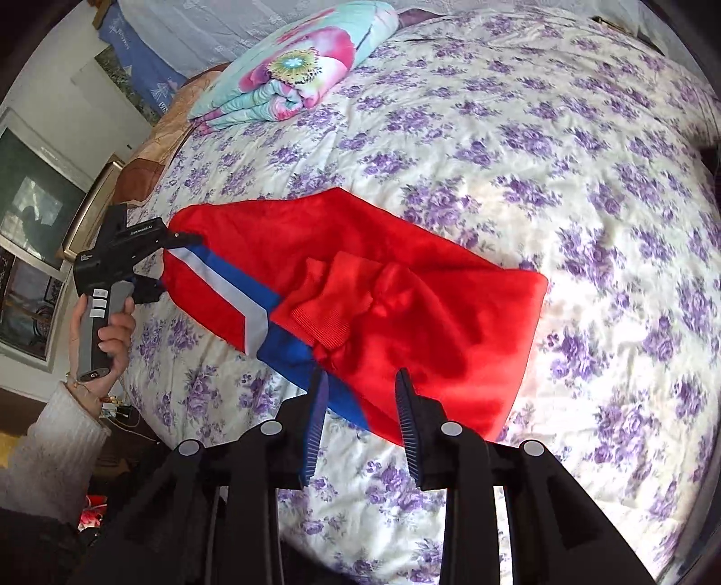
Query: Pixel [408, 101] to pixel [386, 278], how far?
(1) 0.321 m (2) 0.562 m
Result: 1
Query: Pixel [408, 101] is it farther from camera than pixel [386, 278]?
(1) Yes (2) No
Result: 1
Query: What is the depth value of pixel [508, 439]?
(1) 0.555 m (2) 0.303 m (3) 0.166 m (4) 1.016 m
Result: 3
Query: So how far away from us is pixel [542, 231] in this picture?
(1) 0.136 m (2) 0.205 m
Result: 2
